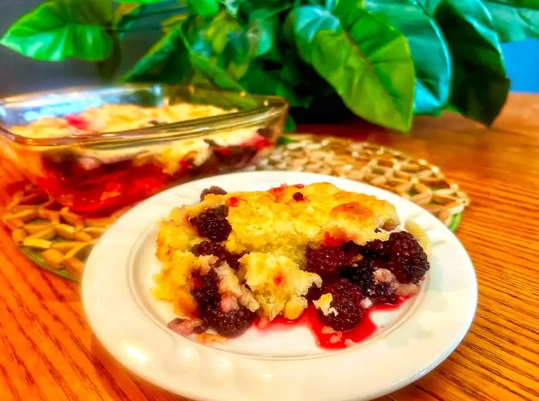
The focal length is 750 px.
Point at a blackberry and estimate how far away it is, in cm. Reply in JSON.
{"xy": [406, 258], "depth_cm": 35.1}
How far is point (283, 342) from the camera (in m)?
0.327
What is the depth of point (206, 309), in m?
0.334
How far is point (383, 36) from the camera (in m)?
0.501
